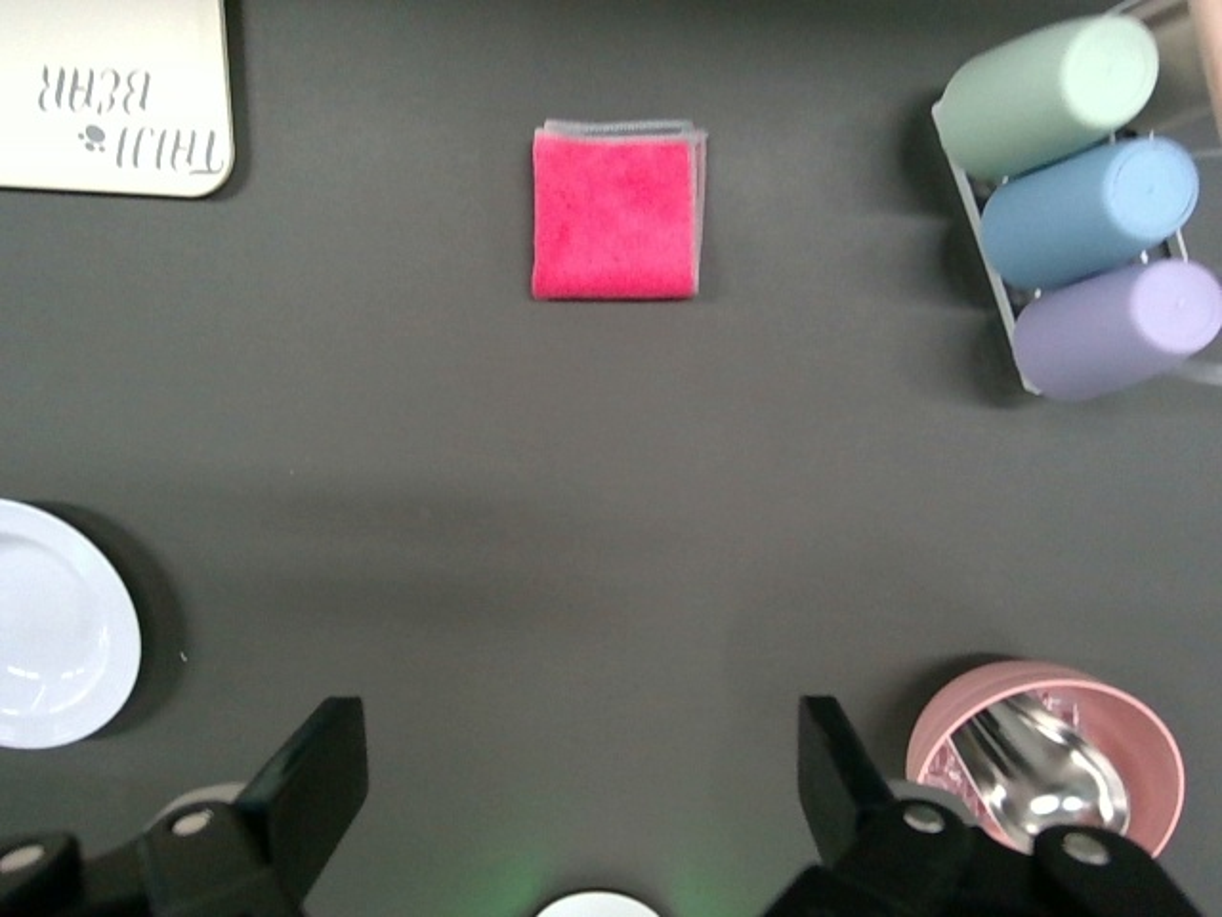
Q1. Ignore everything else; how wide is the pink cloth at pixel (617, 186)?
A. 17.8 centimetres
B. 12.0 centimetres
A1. B

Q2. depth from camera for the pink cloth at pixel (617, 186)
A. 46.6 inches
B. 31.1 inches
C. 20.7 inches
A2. C

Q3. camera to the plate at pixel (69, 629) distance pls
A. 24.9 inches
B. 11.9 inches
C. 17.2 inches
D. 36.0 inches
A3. A

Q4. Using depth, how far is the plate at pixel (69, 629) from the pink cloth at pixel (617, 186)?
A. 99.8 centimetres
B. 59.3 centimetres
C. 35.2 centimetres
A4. B

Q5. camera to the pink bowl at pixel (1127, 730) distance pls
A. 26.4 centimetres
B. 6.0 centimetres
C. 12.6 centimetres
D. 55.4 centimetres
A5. D

